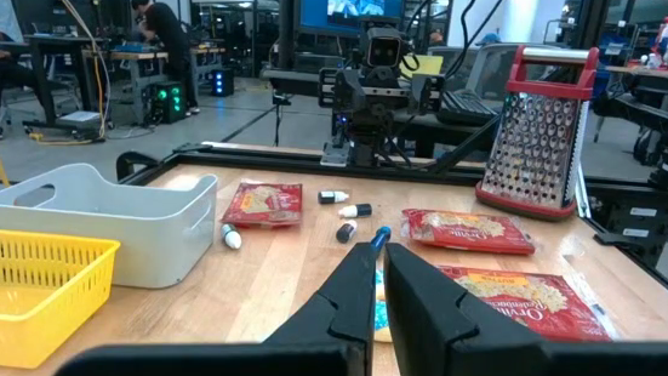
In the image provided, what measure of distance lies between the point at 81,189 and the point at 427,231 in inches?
17.37

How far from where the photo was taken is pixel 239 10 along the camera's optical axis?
193.34 inches

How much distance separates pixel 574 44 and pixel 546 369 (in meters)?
0.775

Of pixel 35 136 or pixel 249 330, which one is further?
pixel 35 136

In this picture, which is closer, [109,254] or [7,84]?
[109,254]

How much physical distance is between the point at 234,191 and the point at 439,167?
0.380 metres

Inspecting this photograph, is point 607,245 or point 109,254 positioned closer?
point 109,254

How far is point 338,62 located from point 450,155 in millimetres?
648

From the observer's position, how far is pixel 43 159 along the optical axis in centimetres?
331.5

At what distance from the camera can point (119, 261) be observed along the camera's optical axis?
375 mm

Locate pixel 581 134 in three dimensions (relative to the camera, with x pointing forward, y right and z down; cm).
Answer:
(57.5, 36.9, -8.1)

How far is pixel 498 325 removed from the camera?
6.2 centimetres

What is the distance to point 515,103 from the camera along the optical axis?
60.9 cm

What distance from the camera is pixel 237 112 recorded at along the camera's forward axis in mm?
5087

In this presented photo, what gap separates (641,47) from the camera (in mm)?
4493

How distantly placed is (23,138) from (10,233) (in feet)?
14.578

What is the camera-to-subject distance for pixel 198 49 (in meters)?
4.859

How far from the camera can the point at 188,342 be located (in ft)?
1.078

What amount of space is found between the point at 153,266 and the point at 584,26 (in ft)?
2.391

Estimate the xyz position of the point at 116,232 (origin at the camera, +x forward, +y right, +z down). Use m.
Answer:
(0.362, -0.199, 0.041)

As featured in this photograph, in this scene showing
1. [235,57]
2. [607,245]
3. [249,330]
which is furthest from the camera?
[235,57]

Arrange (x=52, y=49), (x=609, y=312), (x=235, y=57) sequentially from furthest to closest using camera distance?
1. (x=235, y=57)
2. (x=52, y=49)
3. (x=609, y=312)

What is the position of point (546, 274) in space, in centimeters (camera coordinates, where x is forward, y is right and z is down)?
(43.1, 23.6, 9.6)
